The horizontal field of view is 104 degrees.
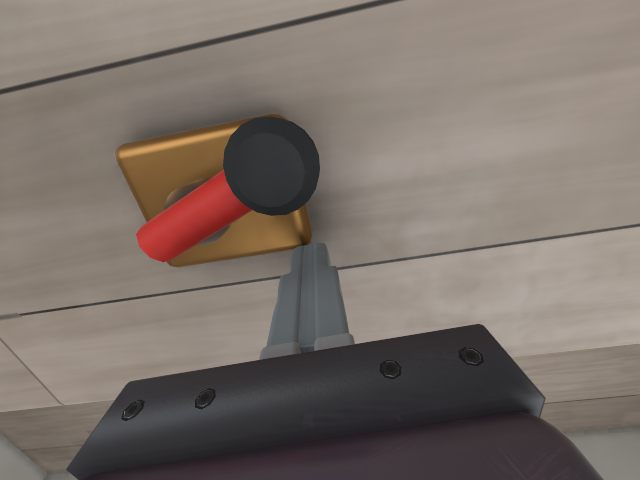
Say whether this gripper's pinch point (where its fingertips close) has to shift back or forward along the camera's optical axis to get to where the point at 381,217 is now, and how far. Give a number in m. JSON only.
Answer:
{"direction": "forward", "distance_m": 0.020}

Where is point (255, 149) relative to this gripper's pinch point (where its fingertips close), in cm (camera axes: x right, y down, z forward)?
(-1.3, -3.9, -8.6)

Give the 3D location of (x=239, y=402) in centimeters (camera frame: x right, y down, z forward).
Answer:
(-1.8, 3.6, 5.6)

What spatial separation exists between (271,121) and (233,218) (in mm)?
34

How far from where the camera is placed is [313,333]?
0.274ft

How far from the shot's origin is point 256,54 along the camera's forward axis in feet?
0.444

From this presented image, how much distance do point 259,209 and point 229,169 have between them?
14mm

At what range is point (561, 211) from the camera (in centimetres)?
16.8

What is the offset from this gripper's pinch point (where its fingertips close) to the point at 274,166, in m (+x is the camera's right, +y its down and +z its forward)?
(-0.009, -0.035, -0.085)

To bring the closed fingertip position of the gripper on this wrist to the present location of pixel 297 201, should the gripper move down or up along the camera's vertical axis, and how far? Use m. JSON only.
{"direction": "up", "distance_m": 0.026}

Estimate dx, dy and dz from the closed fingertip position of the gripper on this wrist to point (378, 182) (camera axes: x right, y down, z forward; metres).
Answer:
(0.042, -0.052, 0.010)

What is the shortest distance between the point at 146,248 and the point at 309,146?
0.066 meters

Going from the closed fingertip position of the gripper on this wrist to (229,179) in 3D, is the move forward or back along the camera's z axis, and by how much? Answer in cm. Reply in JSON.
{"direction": "back", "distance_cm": 8.1}

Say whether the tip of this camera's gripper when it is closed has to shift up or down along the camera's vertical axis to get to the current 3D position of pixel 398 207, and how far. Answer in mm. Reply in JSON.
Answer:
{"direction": "up", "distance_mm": 37}

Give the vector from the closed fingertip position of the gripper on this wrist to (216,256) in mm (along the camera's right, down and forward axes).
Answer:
(-62, -4, 6)

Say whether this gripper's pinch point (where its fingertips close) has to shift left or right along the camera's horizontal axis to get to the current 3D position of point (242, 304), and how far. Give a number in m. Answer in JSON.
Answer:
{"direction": "left", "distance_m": 0.060}

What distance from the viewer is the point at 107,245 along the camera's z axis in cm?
18.5

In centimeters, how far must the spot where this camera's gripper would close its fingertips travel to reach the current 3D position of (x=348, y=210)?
4.6

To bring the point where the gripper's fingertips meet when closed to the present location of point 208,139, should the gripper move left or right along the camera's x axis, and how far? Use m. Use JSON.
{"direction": "left", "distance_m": 0.054}

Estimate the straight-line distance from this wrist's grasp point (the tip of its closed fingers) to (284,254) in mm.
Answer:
40
